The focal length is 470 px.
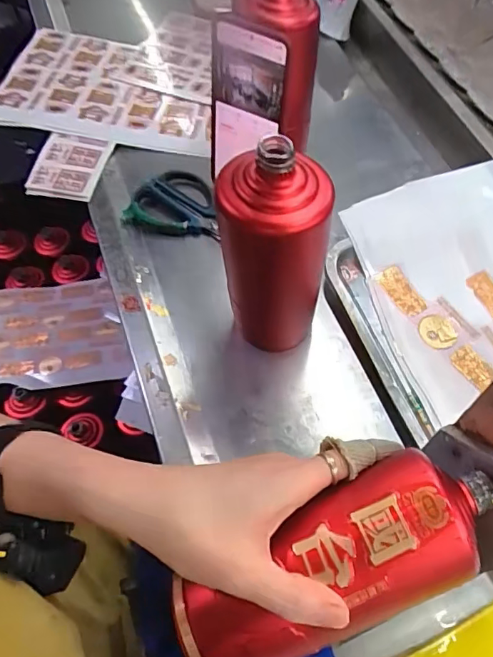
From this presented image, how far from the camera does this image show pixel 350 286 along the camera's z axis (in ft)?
1.631

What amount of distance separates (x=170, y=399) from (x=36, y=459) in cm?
16.2

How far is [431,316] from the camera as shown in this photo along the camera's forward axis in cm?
46.9

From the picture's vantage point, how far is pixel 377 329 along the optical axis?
1.539 ft

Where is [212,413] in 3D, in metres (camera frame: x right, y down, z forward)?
(-0.026, 0.078, 0.431)

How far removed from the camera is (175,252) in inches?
20.68

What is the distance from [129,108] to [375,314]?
41.8 centimetres

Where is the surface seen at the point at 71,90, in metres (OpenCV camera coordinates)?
(-0.207, -0.293, 0.672)

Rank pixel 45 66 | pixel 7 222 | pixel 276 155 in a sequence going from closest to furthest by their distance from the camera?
pixel 276 155 → pixel 45 66 → pixel 7 222

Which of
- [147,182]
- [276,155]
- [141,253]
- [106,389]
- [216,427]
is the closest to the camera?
[276,155]

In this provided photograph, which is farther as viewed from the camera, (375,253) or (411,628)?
(375,253)

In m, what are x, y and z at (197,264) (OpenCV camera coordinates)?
(-0.044, -0.064, 0.521)

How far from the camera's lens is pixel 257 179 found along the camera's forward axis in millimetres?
331

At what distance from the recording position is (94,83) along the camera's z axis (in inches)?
26.90

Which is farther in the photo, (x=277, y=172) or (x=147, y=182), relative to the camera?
(x=147, y=182)

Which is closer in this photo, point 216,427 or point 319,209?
point 319,209

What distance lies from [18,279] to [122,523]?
947 millimetres

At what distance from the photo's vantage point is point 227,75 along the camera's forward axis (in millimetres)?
514

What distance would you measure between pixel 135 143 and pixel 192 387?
34.5 centimetres

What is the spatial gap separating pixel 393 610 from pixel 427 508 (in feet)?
0.222

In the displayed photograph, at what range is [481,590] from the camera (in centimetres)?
33.0

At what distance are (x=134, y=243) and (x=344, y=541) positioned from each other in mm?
399

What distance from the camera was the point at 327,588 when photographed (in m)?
0.230
